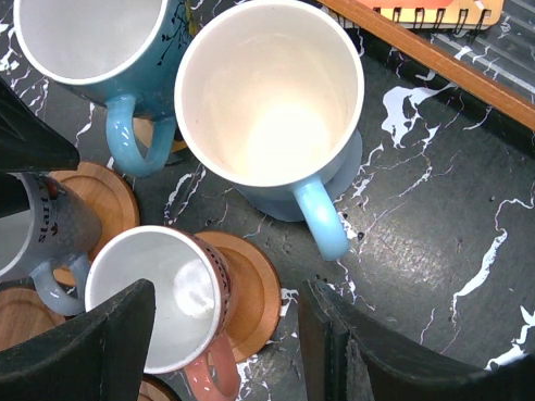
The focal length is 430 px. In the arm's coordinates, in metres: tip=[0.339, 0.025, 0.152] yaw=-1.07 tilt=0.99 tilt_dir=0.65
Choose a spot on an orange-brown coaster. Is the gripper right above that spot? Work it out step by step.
Orange-brown coaster: pixel (253, 322)
Going straight down, the gripper lands at: (274, 283)
Offset right in the image ≈ -0.013 m
Offset up in the image ≈ -0.025 m
Image right, in the arm's axes = (cos(yaw), sin(yaw)) = (cos(-1.07), sin(-1.07)) = (0.480, -0.877)
Image up, in the arm's axes = (-sin(yaw), cos(yaw)) = (0.877, 0.480)
Move = offset right * image right + offset up * image up = -0.013 * (0.480, -0.877) + (-0.025) * (0.877, 0.480) = (-0.028, -0.001) m
New position = tip + move = (0.339, 0.025) + (-0.028, -0.001) = (0.311, 0.024) m
Distance to move = sqrt((-0.028)^2 + (-0.001)^2) = 0.028 m
Lined up (within 0.02 m)? 0.028 >= 0.02, so no
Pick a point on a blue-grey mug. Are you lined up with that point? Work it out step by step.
Blue-grey mug: pixel (107, 34)
Going straight down, the gripper lands at: (274, 283)
Offset right in the image ≈ -0.093 m
Offset up in the image ≈ 0.149 m
Image right, in the arm's axes = (cos(yaw), sin(yaw)) = (cos(-1.07), sin(-1.07)) = (0.480, -0.877)
Image up, in the arm's axes = (-sin(yaw), cos(yaw)) = (0.877, 0.480)
Move = offset right * image right + offset up * image up = -0.093 * (0.480, -0.877) + 0.149 * (0.877, 0.480) = (0.086, 0.153) m
New position = tip + move = (0.339, 0.025) + (0.086, 0.153) = (0.425, 0.178) m
Distance to move = sqrt(0.086^2 + 0.153^2) = 0.176 m
Lined up (within 0.02 m)? 0.176 >= 0.02, so no
